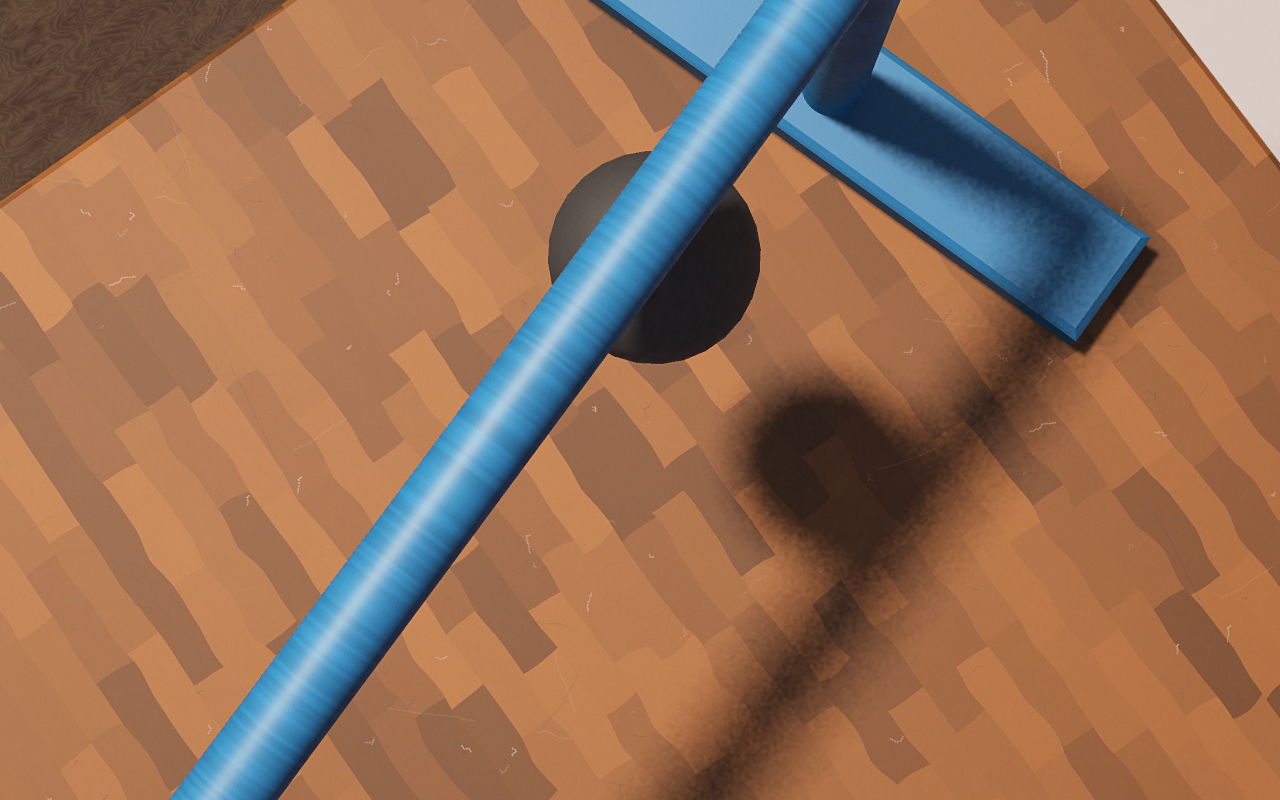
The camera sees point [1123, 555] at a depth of 0.580 m.
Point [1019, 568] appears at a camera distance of 0.580 m.
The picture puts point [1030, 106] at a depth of 0.591 m.
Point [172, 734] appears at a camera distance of 0.576 m.
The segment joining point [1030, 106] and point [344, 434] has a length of 0.179 m.
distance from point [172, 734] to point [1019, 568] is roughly 0.199 m
